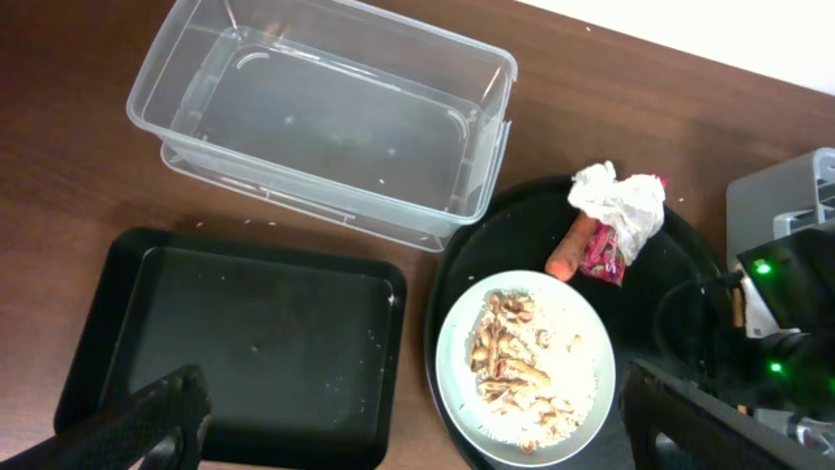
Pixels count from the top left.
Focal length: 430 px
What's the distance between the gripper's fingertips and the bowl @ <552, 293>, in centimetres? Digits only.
38.2
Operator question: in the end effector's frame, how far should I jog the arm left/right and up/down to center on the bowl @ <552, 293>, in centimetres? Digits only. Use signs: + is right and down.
(14.2, 17.9)
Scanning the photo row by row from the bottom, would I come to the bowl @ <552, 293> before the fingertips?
no
